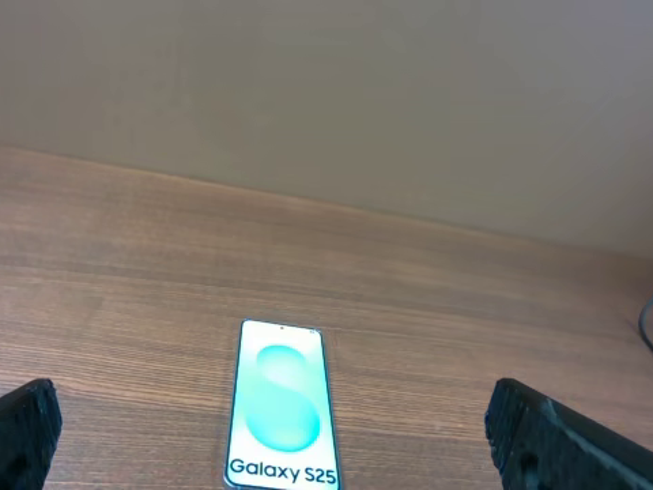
| TCP approach distance the phone seen at <283, 458> | 113 mm |
| finger alignment to the phone seen at <283, 458> | right 5 mm, then down 161 mm |
